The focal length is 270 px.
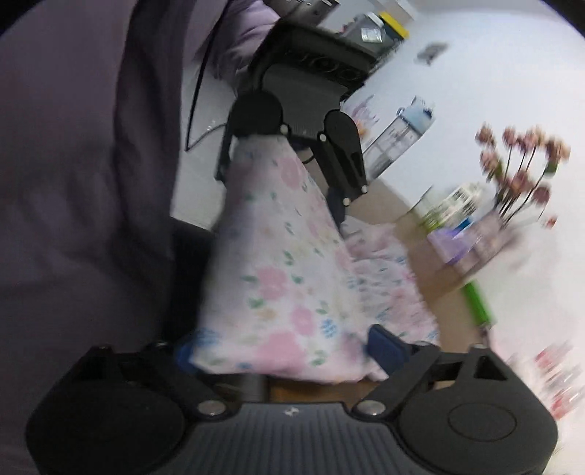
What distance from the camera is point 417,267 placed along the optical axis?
15.07 inches

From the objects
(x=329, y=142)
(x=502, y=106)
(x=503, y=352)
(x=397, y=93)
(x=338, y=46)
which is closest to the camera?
(x=338, y=46)

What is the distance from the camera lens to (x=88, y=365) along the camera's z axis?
6.5 centimetres

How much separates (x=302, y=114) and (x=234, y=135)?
64 millimetres

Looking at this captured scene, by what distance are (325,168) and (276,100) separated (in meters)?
0.079

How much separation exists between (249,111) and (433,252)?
45.6cm

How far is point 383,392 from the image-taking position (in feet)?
0.204

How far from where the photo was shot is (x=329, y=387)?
151 mm

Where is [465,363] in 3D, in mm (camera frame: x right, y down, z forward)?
(54, 32, 69)

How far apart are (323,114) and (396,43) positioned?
299.5 cm

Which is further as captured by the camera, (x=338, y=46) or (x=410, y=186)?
(x=410, y=186)

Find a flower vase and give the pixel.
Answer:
(519,190)

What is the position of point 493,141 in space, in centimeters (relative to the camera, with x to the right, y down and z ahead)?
(65.5, -40.2, 64.4)

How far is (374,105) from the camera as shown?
1.981 metres

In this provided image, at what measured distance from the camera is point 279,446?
43 millimetres

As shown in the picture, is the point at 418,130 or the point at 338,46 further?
the point at 418,130

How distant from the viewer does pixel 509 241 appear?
0.716 meters

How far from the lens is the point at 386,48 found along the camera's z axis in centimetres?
204.1
